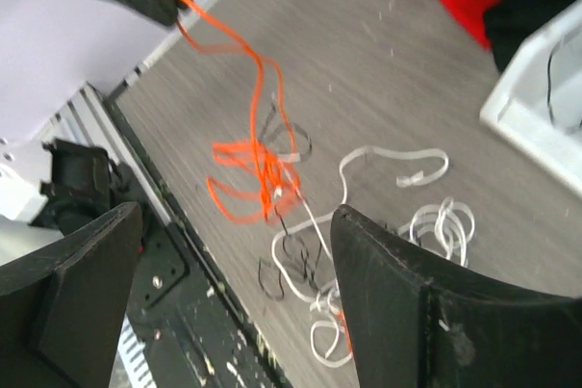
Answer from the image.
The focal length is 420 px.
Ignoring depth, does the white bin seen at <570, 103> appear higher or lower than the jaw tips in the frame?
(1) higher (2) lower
1

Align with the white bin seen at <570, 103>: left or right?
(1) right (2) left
1

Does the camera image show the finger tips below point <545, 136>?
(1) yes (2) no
1

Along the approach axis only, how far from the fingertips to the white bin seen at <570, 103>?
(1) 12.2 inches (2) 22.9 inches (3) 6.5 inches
3

